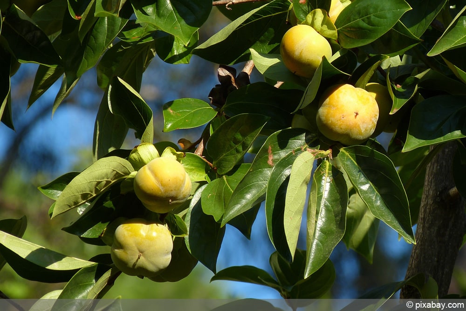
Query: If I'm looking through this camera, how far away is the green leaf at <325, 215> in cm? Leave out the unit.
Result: 78.2
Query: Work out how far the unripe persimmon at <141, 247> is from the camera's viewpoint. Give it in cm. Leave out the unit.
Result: 80.3
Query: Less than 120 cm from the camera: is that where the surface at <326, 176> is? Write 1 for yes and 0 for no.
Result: 1
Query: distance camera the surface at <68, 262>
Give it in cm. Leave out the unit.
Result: 88.2
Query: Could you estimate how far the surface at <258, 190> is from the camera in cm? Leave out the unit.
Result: 78.7
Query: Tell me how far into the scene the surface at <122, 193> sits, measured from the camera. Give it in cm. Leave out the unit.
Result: 83.5
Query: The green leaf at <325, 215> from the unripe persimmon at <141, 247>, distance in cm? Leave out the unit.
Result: 19.4
